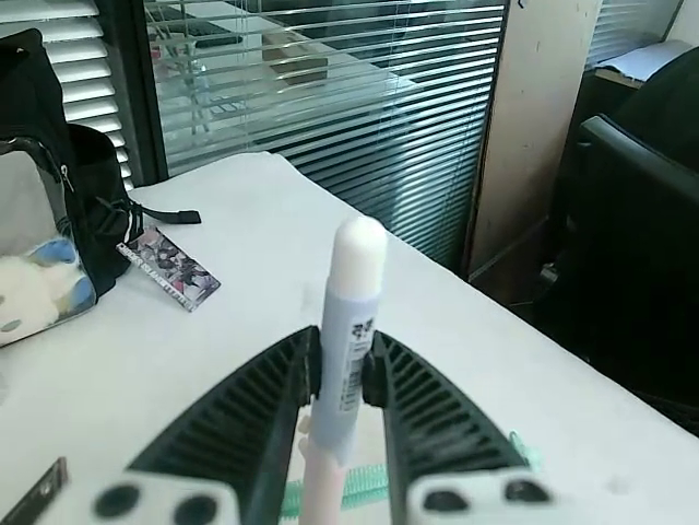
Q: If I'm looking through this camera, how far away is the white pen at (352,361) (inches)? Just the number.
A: 5
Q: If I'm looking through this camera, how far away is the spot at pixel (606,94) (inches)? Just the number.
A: 55
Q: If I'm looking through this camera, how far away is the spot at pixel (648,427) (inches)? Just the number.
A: 18
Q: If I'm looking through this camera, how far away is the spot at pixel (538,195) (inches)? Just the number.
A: 55
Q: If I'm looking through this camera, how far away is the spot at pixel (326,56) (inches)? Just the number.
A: 32
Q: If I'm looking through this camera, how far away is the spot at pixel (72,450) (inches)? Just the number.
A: 15
